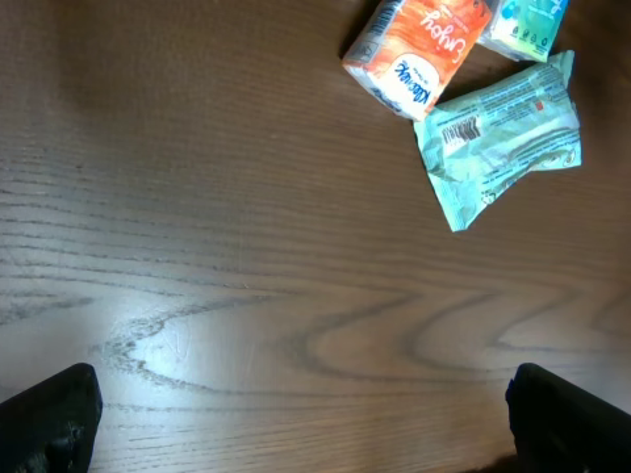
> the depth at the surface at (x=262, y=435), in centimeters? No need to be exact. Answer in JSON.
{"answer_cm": 31}
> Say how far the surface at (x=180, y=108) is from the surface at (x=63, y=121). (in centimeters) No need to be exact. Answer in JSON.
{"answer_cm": 5}
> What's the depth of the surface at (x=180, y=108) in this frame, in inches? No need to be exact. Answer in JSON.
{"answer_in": 8}
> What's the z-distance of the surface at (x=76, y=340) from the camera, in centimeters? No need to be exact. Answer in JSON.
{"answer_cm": 23}
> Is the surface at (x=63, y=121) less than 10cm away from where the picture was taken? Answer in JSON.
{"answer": false}
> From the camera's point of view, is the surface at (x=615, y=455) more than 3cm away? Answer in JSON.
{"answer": true}
